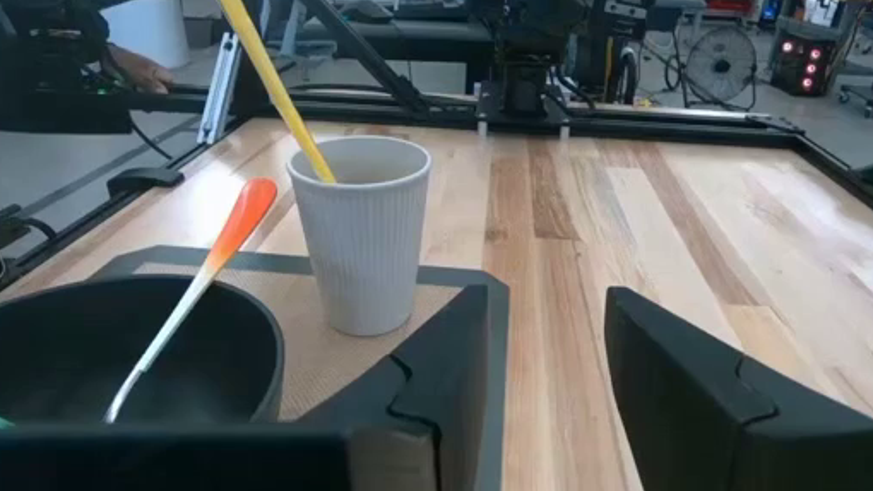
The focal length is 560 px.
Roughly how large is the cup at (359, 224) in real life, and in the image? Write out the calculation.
True size ≈ 12.4 cm
Endpoints: (359, 137), (359, 334)
Size in the image = 334 - 137 = 197 px
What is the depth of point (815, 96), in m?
5.019
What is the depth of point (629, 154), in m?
0.684
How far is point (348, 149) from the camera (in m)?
0.354
